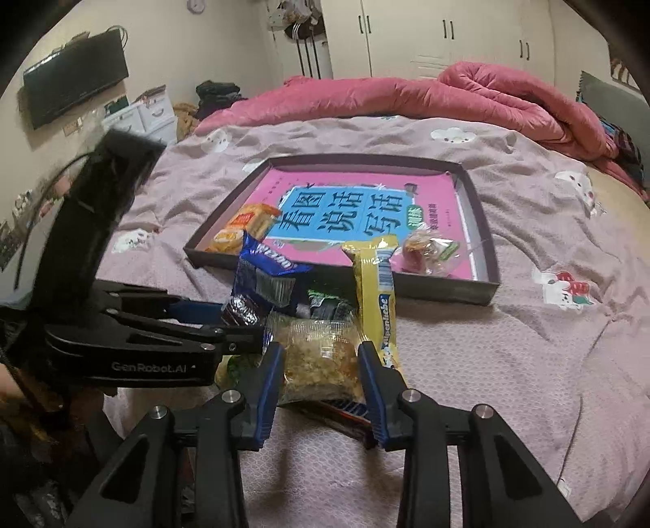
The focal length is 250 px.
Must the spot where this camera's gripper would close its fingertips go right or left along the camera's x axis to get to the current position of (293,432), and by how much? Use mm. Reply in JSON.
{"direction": "left", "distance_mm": 19}

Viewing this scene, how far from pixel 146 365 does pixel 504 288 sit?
257 mm

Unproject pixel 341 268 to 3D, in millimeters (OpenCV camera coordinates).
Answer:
(15, -12, 185)

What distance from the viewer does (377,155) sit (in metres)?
0.322

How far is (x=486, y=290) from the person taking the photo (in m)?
0.160

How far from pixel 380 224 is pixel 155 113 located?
167.6 centimetres

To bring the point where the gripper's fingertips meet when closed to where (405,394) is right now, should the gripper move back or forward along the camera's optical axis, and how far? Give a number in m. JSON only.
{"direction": "back", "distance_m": 0.053}

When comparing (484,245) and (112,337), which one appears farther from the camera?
(484,245)

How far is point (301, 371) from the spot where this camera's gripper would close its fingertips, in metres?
0.016

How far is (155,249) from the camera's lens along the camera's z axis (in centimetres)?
27.0

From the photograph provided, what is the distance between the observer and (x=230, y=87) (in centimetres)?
159.0

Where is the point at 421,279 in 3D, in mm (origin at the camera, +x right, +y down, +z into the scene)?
(72, -3, 172)

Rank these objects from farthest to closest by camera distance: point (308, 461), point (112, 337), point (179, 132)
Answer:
point (179, 132), point (308, 461), point (112, 337)

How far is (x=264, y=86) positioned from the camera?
237.4 centimetres

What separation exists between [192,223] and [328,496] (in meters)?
0.363

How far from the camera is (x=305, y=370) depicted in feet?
0.408

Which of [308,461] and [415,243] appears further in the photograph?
[415,243]

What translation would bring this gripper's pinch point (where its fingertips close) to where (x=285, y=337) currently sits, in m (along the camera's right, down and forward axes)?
(-0.021, -0.007, 0.002)

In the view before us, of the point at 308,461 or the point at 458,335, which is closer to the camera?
the point at 308,461

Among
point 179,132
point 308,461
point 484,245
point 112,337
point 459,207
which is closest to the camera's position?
point 112,337

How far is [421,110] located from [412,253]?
2.132 feet

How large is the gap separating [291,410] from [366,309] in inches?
3.27

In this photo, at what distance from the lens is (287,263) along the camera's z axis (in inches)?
7.17

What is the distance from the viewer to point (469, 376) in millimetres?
142

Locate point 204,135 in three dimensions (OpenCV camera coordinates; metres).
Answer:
(-0.363, -0.460, 0.607)

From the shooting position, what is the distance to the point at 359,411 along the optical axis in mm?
131

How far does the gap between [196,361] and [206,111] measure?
2137 millimetres
